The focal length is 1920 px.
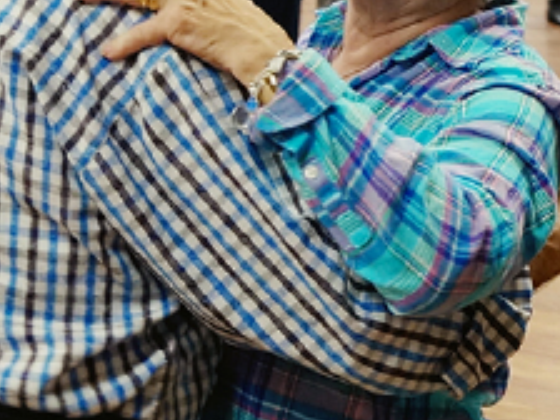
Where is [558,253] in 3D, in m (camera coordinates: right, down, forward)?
(0.24, 0.04, 1.70)

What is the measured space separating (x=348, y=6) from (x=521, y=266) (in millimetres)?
418

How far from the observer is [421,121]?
164 cm

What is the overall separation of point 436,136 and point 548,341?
2997 millimetres

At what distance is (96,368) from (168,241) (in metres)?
0.13

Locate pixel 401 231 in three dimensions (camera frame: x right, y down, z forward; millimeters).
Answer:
(86, 15, 1390)

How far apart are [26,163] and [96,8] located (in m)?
0.13

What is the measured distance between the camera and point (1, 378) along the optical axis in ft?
4.79

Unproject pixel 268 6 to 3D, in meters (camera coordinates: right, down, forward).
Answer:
(-0.03, -0.54, 5.04)

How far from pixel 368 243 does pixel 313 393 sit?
9.6 inches

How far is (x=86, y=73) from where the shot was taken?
4.60 ft

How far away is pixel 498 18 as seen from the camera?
173 centimetres

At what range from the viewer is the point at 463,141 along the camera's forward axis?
5.00 feet

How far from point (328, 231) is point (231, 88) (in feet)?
0.42

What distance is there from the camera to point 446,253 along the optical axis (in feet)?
4.58

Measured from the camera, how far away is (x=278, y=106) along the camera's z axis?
54.4 inches

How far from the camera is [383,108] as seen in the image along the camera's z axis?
1.70 metres

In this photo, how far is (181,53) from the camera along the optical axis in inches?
55.4
